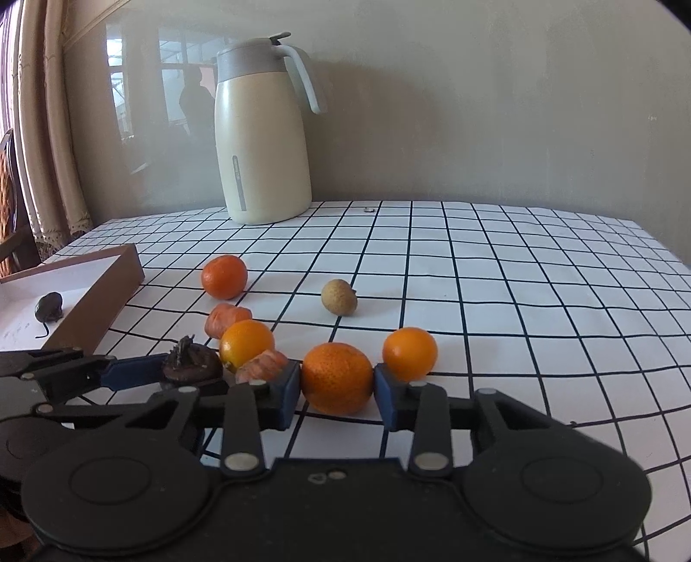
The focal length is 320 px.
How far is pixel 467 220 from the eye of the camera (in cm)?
40.6

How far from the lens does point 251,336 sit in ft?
0.624

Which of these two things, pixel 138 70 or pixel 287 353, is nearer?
pixel 287 353

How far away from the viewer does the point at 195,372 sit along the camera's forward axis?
17.4 centimetres

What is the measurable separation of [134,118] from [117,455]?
760 mm

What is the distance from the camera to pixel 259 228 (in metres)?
0.440

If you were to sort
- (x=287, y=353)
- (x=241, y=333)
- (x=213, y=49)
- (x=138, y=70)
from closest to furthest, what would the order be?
(x=241, y=333) → (x=287, y=353) → (x=213, y=49) → (x=138, y=70)

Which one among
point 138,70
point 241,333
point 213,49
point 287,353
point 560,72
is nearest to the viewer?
point 241,333

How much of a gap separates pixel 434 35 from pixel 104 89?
73.0cm

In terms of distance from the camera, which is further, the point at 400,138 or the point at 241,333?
the point at 400,138

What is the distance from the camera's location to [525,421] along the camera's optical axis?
7.2cm

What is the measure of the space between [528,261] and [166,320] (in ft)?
1.209

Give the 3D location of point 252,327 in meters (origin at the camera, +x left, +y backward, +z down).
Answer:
(0.054, -0.196, 0.021)

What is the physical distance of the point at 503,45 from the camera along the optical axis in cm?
33.6

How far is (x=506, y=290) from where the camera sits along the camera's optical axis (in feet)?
0.852

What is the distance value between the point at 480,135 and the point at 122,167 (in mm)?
763

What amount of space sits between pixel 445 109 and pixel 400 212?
0.614 feet

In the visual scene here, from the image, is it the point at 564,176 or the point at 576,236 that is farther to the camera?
the point at 564,176

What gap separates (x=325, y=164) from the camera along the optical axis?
0.514 meters

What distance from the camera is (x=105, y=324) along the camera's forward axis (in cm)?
25.5

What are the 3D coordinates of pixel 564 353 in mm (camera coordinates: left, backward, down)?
(-160, -185, 43)

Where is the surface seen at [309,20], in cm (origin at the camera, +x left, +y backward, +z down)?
(4.8, -38.3, -44.5)

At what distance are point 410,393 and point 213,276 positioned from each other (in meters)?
0.222
